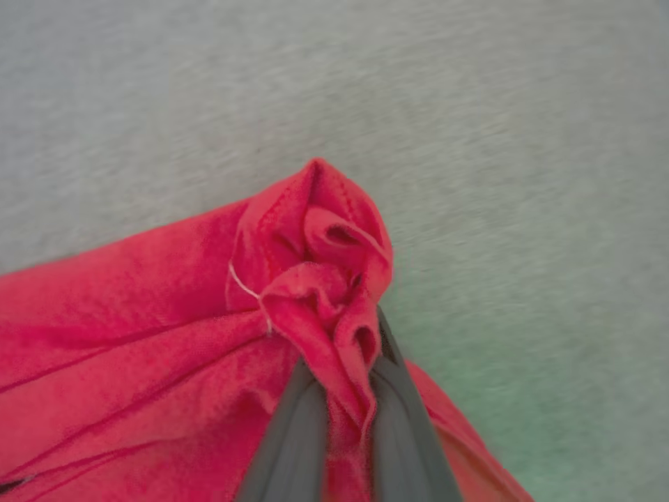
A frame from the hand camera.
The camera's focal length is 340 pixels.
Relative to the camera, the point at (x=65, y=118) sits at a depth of 152 mm.
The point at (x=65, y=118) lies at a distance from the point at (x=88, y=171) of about 32 mm.
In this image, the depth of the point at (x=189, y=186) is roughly 140 mm.
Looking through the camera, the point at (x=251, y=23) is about 160 mm away.
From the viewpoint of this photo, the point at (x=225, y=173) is 140 mm away.
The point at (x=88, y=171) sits 144 mm from the camera.
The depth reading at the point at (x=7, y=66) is 164 mm.
